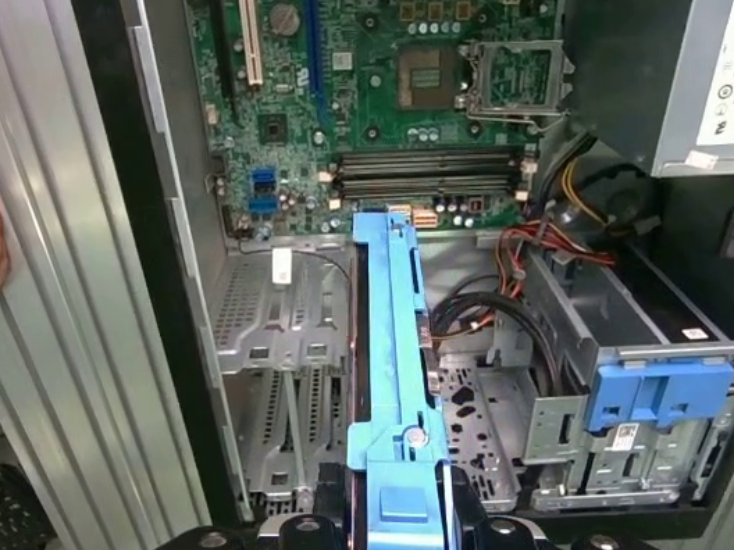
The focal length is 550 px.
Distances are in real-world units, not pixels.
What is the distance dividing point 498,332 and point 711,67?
245 mm

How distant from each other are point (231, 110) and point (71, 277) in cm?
22.3

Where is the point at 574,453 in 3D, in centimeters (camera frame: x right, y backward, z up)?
(14.1, -37.2, -12.1)

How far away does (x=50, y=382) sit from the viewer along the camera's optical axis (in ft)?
1.740

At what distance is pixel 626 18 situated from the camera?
291 millimetres

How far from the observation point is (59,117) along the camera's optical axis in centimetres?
40.3

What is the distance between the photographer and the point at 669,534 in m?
0.403

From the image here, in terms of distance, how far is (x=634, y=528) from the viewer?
398mm

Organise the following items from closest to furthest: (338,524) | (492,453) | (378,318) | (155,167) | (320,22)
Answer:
1. (338,524)
2. (378,318)
3. (155,167)
4. (320,22)
5. (492,453)

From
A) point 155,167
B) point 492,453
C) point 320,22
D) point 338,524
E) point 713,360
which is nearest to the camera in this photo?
point 338,524

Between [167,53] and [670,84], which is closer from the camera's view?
[670,84]

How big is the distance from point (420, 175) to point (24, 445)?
1.659 ft

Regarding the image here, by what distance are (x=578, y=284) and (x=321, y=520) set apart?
0.394 metres

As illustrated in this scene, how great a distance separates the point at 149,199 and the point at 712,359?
1.084 ft

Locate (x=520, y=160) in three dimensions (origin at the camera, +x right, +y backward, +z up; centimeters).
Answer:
(11.3, -40.8, 8.5)

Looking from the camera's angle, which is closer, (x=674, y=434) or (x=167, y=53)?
(x=167, y=53)

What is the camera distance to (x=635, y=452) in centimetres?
37.4

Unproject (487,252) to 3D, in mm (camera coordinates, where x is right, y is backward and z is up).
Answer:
(102, -468, 19)

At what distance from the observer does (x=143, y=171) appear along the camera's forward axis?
248mm

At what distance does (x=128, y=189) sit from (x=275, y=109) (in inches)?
6.39

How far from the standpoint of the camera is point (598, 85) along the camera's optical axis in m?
0.328

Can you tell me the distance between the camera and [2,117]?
401 mm

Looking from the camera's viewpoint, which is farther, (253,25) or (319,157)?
(319,157)
